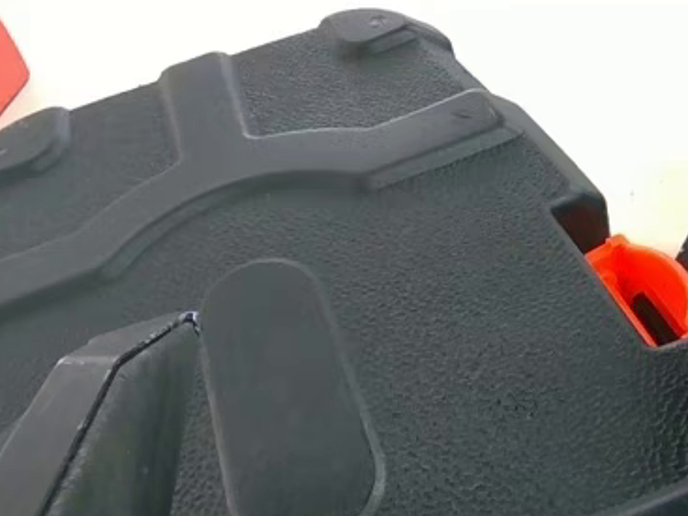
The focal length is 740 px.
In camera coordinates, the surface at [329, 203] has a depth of 15 cm.
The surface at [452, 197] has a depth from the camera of 14 cm.
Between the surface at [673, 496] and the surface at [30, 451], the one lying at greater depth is the surface at [673, 496].
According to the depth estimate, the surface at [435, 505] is 10 cm from the camera.
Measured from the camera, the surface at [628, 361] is 11 cm away.
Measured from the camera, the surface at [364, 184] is 14 cm away.
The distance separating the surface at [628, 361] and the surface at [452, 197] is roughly 5 cm.
